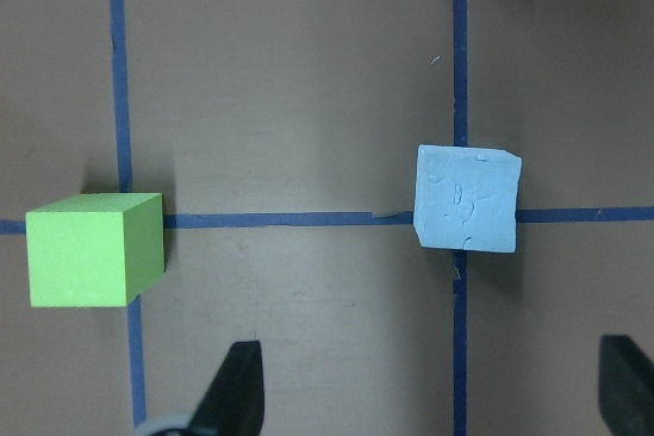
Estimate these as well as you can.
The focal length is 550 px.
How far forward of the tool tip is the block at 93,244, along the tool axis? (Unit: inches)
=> 7.0
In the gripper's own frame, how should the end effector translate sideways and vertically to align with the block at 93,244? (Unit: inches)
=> left by 7.6 and down by 0.8
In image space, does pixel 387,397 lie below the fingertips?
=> yes
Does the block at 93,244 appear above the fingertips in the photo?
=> yes
